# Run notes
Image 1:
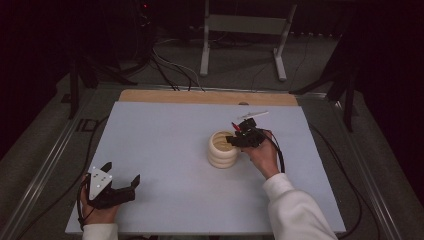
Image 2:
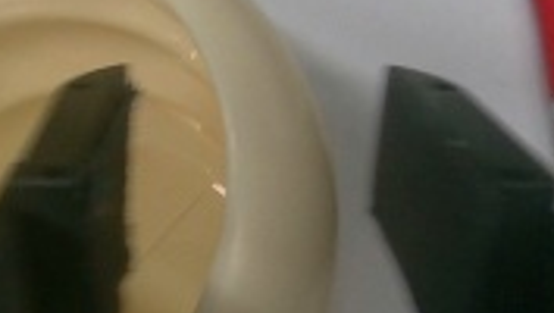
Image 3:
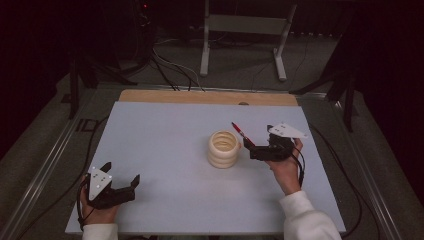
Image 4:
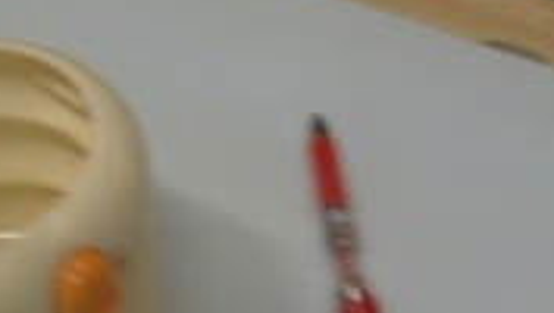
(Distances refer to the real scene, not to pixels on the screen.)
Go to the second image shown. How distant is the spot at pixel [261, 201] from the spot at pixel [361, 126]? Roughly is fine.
4 in

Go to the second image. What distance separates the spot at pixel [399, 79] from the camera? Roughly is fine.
4 in

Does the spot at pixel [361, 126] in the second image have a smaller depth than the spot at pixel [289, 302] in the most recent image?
yep

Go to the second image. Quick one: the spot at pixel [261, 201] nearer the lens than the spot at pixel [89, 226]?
nope

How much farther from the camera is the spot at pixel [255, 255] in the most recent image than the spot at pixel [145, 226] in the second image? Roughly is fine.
3 in

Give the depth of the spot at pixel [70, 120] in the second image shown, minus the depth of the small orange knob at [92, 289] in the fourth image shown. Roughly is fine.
-3 in

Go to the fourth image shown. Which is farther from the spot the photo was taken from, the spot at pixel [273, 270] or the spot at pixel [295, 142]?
the spot at pixel [295, 142]

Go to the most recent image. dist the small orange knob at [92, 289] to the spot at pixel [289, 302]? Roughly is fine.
5 in

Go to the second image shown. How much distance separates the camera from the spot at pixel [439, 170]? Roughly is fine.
3 in

